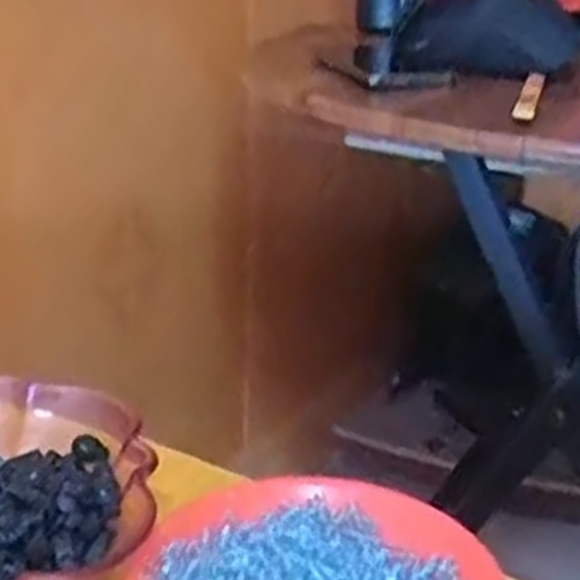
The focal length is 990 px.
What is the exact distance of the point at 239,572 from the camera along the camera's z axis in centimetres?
54.4

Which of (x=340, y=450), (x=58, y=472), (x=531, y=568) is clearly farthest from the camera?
(x=340, y=450)

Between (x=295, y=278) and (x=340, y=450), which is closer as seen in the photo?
(x=295, y=278)

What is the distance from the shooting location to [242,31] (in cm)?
123.3

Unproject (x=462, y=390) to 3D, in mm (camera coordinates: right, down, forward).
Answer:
(267, 155, 1543)

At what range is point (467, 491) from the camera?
1670 mm

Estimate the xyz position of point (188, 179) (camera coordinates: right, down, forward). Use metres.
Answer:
(-0.131, -0.142, 1.282)

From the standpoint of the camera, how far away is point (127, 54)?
1219mm

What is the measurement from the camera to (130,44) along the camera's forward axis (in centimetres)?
121.4

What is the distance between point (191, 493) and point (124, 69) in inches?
28.14

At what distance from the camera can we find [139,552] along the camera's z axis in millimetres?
531

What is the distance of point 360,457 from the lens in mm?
1699

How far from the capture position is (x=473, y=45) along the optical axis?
91.3 centimetres

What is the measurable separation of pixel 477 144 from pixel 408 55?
338mm

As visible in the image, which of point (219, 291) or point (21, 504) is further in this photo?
point (219, 291)

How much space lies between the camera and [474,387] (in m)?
1.52

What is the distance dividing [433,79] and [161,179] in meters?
0.54

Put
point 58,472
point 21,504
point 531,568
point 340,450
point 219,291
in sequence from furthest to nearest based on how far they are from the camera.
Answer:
point 340,450, point 531,568, point 219,291, point 58,472, point 21,504

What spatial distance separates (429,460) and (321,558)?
1135 millimetres

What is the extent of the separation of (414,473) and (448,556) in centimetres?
114.1

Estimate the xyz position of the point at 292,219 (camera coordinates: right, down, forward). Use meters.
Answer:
(0.004, -0.103, 1.453)

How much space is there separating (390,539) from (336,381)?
3.455ft
